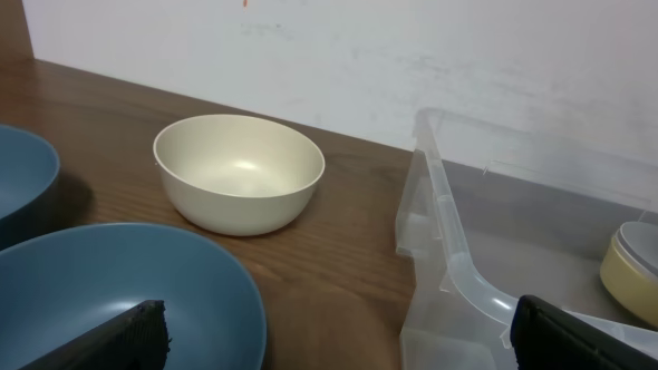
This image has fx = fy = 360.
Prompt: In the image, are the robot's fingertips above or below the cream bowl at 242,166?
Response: below

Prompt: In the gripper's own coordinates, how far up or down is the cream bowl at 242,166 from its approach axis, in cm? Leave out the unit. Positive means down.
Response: 9.9

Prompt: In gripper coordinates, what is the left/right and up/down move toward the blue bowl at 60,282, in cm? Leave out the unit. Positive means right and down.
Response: -17.8, 8.6

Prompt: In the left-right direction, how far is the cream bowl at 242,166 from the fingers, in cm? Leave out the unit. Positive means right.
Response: -11.2

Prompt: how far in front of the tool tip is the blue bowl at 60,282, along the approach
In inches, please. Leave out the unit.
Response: 4.4

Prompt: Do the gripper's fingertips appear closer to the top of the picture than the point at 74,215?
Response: no

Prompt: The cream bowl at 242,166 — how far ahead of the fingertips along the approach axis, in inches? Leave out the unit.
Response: 13.5

